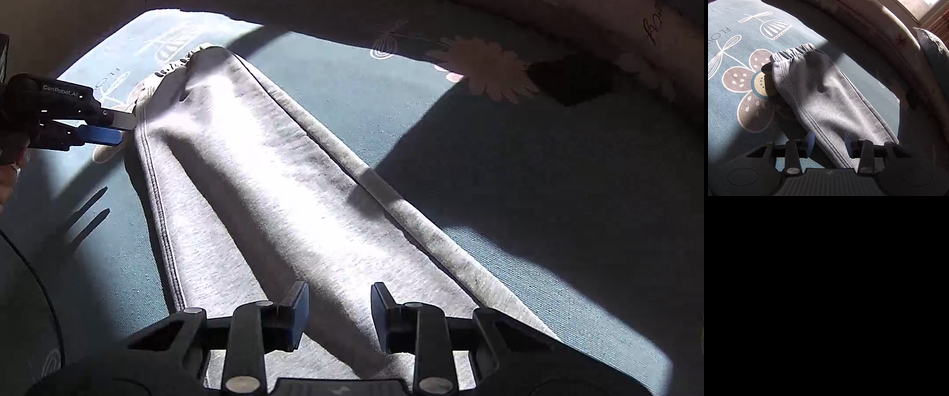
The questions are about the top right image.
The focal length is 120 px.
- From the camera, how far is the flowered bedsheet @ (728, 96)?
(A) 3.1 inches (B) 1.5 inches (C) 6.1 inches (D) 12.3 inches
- C
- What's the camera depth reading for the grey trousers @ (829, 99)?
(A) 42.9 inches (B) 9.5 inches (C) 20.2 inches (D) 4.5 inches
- B
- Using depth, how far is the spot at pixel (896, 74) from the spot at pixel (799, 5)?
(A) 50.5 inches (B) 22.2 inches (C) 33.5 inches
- B
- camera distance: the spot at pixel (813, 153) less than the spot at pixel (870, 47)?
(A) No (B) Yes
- B
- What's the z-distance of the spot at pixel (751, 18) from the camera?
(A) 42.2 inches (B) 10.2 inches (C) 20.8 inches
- B
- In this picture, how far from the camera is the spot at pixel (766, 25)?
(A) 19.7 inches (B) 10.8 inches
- B
